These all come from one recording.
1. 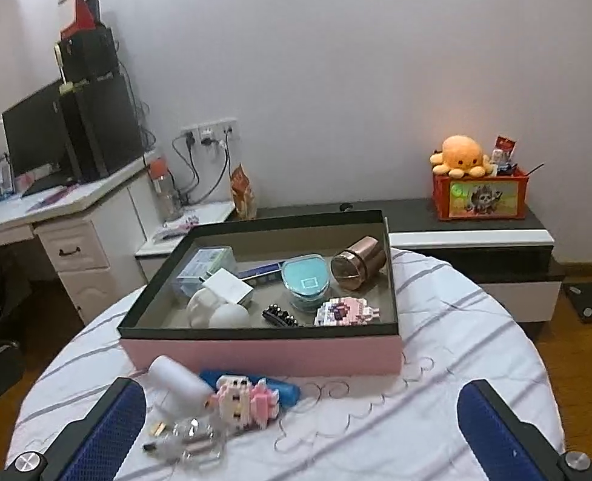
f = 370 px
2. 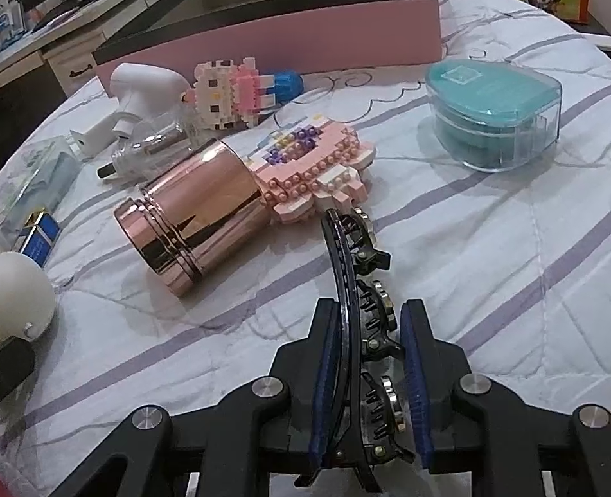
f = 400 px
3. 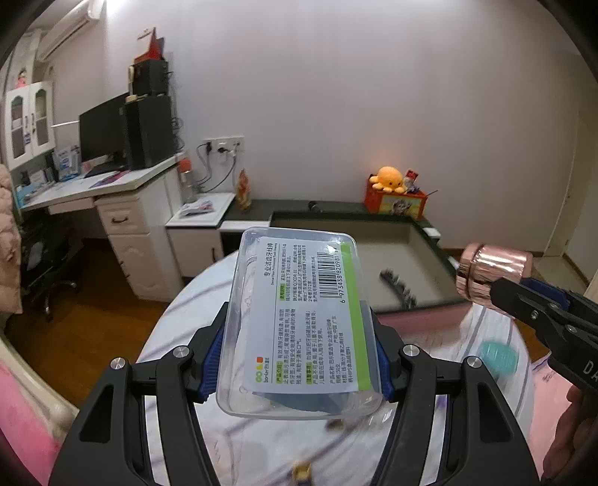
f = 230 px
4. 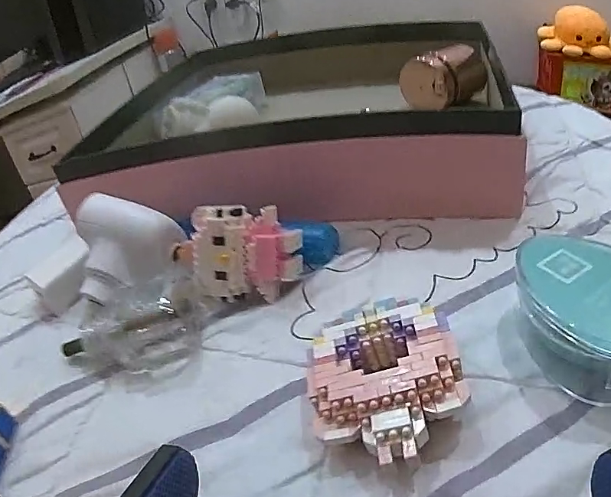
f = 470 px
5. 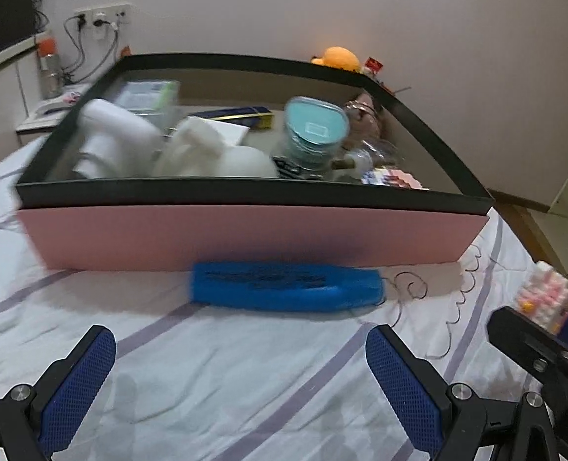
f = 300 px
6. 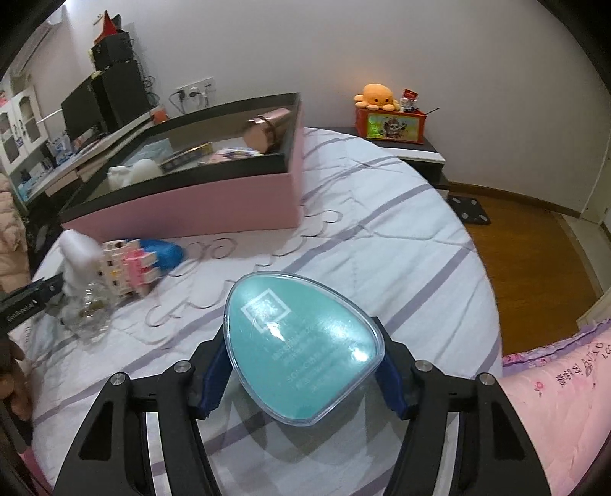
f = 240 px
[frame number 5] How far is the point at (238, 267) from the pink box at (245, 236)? 18 millimetres.
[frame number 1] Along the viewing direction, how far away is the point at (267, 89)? 1343 millimetres.
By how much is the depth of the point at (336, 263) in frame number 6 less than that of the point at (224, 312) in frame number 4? 68 millimetres.
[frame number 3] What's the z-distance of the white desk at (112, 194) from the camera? 801 millimetres.
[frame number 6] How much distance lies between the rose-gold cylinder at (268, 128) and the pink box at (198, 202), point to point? 135 millimetres.
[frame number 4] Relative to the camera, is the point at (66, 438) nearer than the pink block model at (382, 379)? No.
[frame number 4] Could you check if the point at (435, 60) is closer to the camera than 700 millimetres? Yes.
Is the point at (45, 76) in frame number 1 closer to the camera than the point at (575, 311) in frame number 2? No.
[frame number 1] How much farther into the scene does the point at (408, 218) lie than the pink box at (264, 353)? 954 millimetres.
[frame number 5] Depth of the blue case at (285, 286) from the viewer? 149 millimetres.
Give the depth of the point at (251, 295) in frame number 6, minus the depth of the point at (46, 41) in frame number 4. -1273 millimetres.
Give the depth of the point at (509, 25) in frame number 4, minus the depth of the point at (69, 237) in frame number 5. 1017 millimetres.
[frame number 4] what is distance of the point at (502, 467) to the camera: 126 millimetres.
